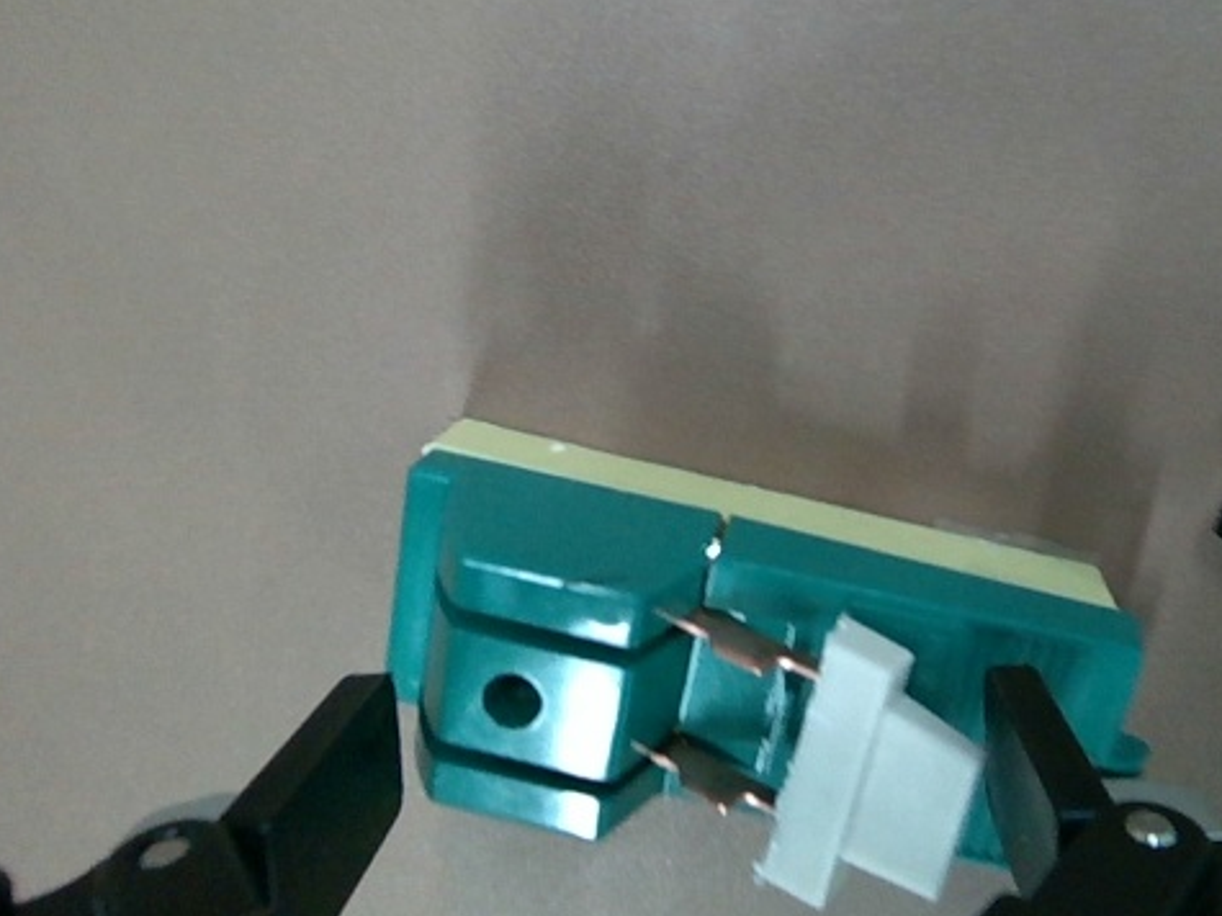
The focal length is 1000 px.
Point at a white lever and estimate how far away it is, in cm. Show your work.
Location: (870, 798)
Opposite edges: (797, 751), (969, 804)
Apparent size = √((969 - 797)² + (804 - 751)²) = 180 px
Real size ≈ 2.3 cm
Depth = focal length × real size / apparent size = 1000 × 2.3 / 180 = 12.8 cm
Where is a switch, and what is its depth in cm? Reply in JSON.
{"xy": [574, 605], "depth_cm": 13.8}
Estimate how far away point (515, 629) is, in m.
0.140
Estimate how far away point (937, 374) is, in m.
0.174
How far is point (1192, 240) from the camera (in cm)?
16.5
